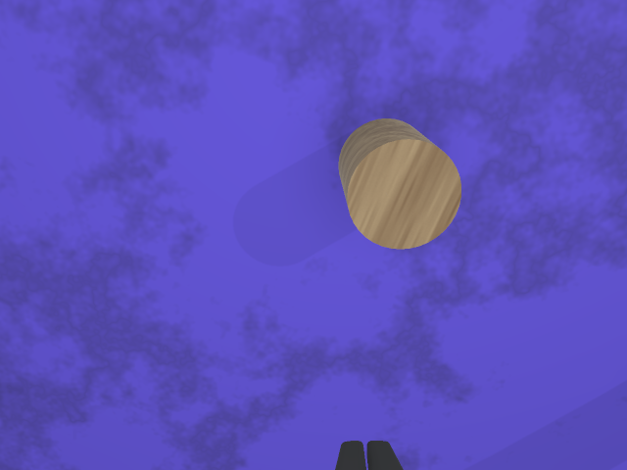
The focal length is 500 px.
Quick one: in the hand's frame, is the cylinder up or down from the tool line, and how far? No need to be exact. 33 mm up in the tool frame.
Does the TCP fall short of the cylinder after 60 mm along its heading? yes
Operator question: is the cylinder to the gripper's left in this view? no
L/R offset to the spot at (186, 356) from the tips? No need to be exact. Roughly 97 mm to the left for the spot at (186, 356).
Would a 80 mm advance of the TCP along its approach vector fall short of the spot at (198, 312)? yes
